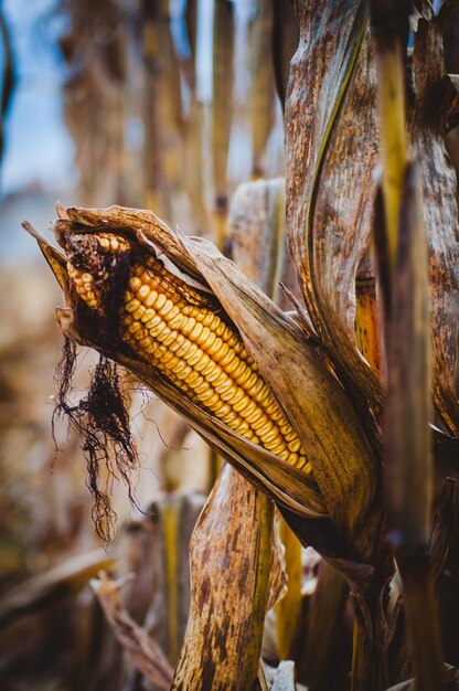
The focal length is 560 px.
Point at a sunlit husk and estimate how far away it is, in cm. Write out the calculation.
Position in the image: (281, 375)
Opposite edges: (116, 206), (364, 514)
Apparent size = sqrt((364 - 116)^2 + (514 - 206)^2) = 395 px
Actual size: about 18.8 cm
Depth = focal length * actual size / apparent size = 560 * 18.8 / 395 = 26.7 cm
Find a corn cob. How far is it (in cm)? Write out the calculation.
Position in the image: (188, 343)
Opposite edges: (75, 237), (309, 465)
Apparent size = sqrt((309 - 75)^2 + (465 - 237)^2) = 327 px
Actual size: about 15.1 cm
Depth = focal length * actual size / apparent size = 560 * 15.1 / 327 = 25.9 cm
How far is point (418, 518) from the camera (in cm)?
18.0
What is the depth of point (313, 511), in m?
0.275
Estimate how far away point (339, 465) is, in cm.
26.4
